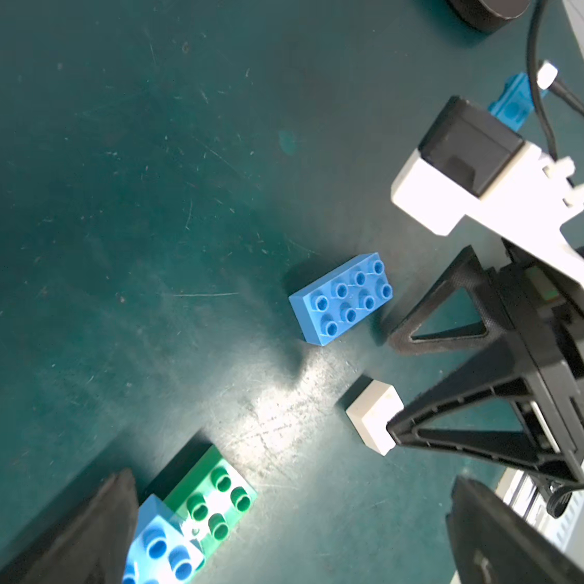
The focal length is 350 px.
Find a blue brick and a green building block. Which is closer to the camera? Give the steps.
Blue brick: at (352, 291), depth: about 22.3 cm
Green building block: at (210, 499), depth: about 17.7 cm
Comparison: 17.7 < 22.3
Answer: green building block
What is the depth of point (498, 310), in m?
0.176
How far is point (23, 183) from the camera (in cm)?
15.7
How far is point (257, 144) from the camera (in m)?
0.210
